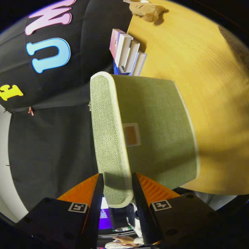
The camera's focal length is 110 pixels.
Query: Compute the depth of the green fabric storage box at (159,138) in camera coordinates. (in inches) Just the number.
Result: 7.3
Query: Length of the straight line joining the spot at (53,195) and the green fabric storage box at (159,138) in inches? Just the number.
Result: 46.4
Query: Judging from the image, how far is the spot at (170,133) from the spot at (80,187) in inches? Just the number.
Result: 6.8
